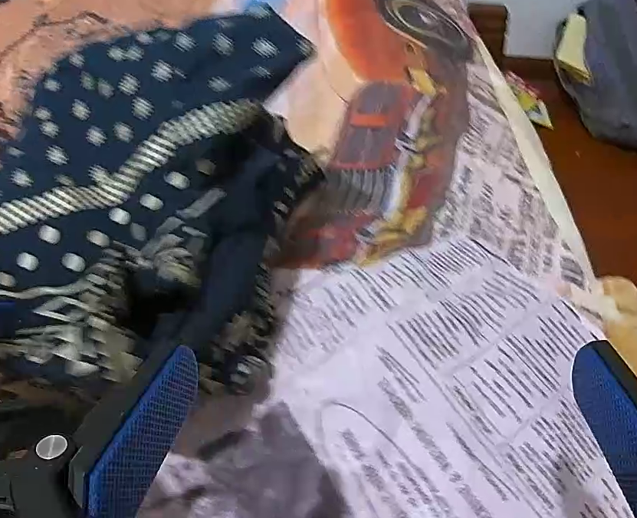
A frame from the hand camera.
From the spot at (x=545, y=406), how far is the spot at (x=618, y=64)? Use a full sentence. Taking depth into account, the spot at (x=545, y=406) and the spot at (x=618, y=64) are 1.150 m apart.
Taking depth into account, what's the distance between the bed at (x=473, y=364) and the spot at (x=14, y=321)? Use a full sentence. The real-world distance between the bed at (x=473, y=364) and the spot at (x=14, y=321) is approximately 0.207 m.
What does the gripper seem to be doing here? It seems to be handling a piece of patterned cloth, perhaps to fold or pick it up.
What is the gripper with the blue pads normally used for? It is used for grasping and moving objects.
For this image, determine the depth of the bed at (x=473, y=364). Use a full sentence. From the viewpoint of this photo, the bed at (x=473, y=364) is 0.224 m away.
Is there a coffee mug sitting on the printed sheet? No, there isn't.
